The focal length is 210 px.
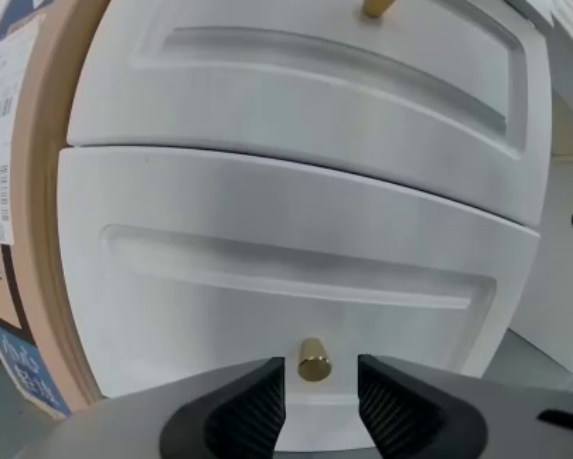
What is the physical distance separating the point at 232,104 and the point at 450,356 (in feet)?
0.79

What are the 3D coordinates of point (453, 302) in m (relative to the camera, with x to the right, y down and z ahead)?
(0.121, 0.052, 0.121)

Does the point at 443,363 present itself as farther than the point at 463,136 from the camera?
Yes

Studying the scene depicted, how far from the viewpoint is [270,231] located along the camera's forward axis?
11.7 cm

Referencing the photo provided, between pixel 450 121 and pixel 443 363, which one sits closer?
pixel 450 121

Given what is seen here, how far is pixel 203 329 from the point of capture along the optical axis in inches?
5.00

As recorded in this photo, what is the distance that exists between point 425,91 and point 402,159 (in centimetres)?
4.9

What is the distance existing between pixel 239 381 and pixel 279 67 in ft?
0.51

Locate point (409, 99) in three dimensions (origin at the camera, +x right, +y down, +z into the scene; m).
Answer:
(0.068, -0.079, 0.104)

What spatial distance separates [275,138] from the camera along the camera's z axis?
0.362 feet

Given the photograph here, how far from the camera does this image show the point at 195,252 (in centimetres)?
12.0

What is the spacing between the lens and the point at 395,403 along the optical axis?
0.06 m

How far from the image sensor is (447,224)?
11.1 cm

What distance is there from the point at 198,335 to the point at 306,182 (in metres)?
0.12

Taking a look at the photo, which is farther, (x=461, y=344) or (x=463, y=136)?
(x=461, y=344)

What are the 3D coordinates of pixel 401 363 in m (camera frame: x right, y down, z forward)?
(0.054, 0.065, 0.081)

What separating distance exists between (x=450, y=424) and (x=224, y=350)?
132mm

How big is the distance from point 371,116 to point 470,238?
0.10m

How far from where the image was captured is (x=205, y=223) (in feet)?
0.38

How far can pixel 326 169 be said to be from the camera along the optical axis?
11.1 cm

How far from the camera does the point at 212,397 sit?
64 millimetres
